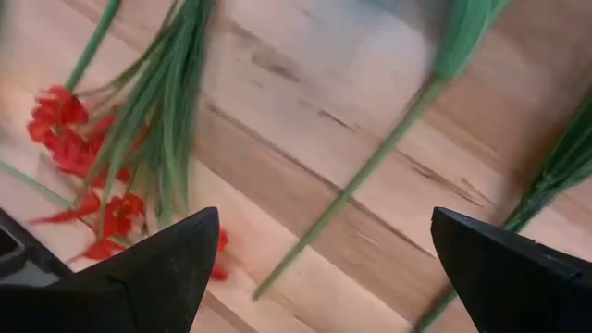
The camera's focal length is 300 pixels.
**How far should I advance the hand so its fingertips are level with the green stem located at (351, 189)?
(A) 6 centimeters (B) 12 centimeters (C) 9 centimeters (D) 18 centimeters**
A

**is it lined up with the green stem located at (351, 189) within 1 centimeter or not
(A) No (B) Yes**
A

